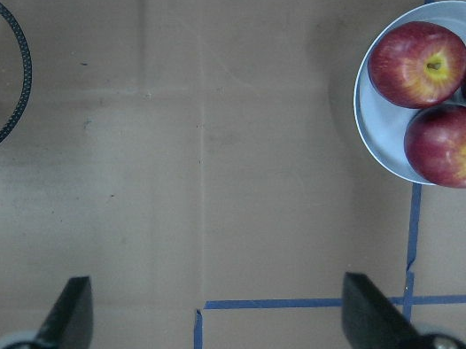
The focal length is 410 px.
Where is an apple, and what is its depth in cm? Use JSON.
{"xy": [417, 61], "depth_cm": 35.3}
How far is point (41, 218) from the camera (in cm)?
44.5
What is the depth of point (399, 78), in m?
0.359
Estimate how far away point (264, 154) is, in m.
0.437
